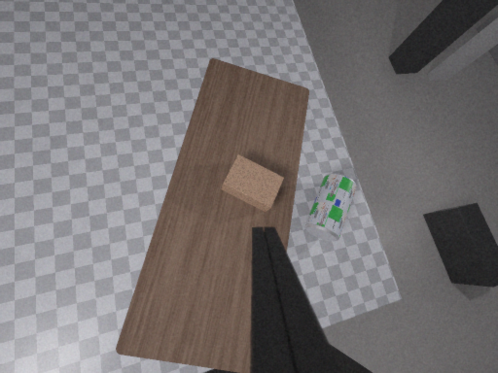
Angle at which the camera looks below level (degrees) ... 70
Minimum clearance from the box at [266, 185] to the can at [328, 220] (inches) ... 3.0
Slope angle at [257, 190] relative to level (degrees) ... 0
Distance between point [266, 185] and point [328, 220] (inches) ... 5.1
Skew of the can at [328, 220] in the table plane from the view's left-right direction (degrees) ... 64
